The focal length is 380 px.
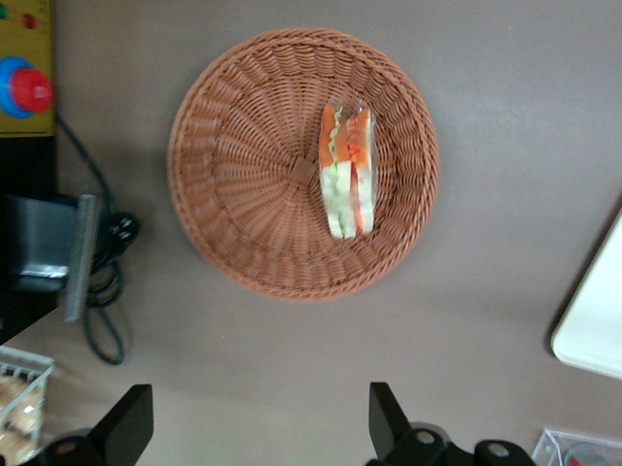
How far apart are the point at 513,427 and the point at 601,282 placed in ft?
0.809

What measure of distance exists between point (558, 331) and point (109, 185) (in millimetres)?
612

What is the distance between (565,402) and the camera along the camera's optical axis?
0.539 metres

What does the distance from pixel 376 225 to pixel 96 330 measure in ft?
1.344

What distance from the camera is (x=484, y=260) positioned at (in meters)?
0.484

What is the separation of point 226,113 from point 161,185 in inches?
4.85

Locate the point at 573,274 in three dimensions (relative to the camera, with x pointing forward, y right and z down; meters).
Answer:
(0.486, 0.338, 0.047)

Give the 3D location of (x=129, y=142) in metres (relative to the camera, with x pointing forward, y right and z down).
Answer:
(0.452, -0.221, -0.115)

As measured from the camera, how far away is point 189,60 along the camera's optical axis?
0.426m

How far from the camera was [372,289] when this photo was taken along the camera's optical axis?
498 millimetres

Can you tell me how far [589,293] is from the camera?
19.17 inches

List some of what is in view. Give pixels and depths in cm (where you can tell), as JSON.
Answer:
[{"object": "sandwich", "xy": [347, 170], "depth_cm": 33.8}, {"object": "cable", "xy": [102, 292]}, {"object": "basket", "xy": [224, 194], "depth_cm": 45.7}]

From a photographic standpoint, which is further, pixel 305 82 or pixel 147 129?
pixel 147 129

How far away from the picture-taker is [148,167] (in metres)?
0.460

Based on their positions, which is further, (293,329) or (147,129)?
(293,329)

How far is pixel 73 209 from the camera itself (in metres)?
0.417

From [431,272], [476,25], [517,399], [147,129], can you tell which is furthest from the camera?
[517,399]

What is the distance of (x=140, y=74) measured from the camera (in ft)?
1.412
